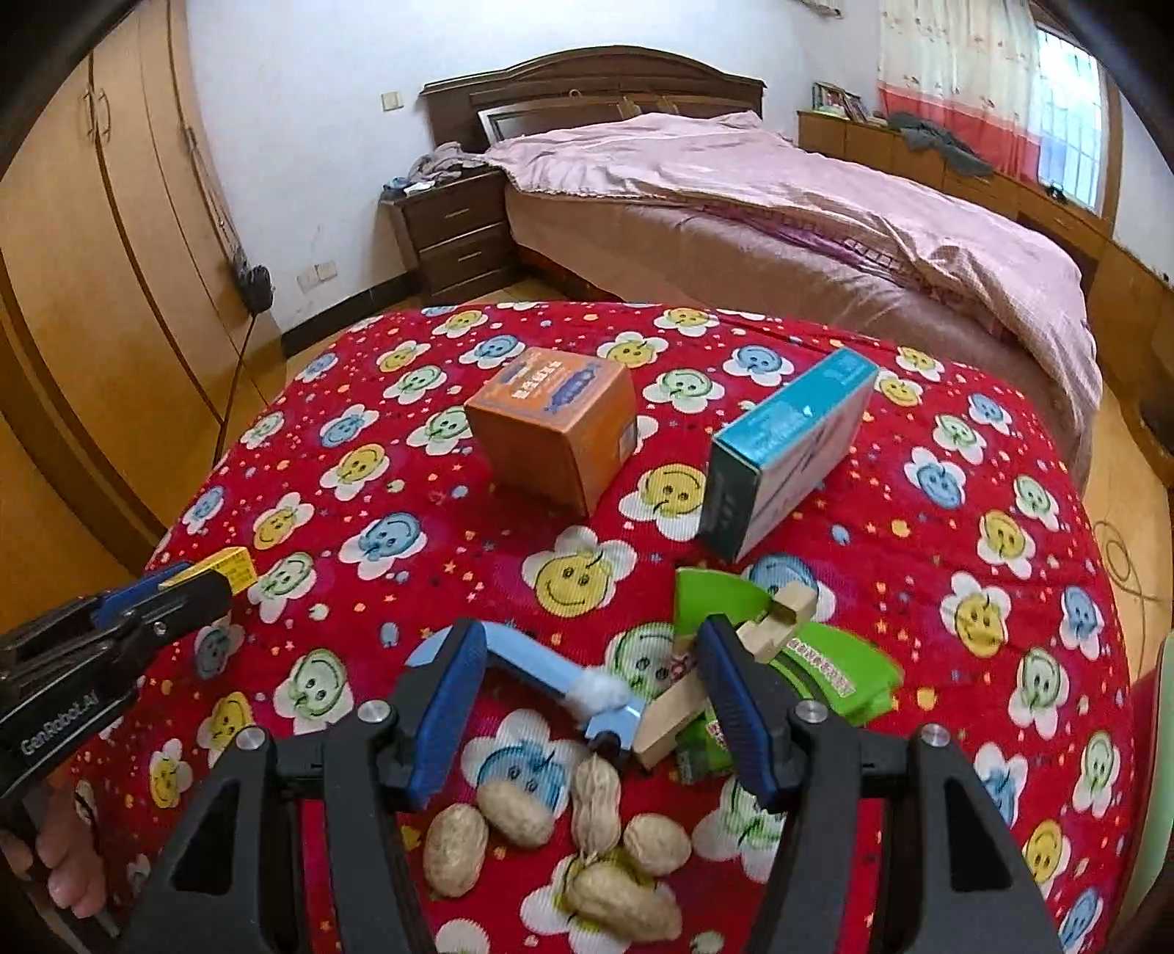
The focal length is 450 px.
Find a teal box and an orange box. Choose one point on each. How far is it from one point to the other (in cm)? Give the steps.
Teal box: at (768, 459), depth: about 12.0 cm
Orange box: at (552, 425), depth: about 14.5 cm
Difference across the image: about 6.4 cm
Depth difference = 14.5 - 12.0 = 2.5 cm
Distance = sqrt(difference across the image^2 + depth difference^2) = sqrt(6.4^2 + 2.5^2) = 6.9 cm
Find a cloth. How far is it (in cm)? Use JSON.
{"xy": [947, 544], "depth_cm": 14.5}
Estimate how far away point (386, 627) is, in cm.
14.8
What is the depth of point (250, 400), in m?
0.915
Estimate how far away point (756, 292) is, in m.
0.781
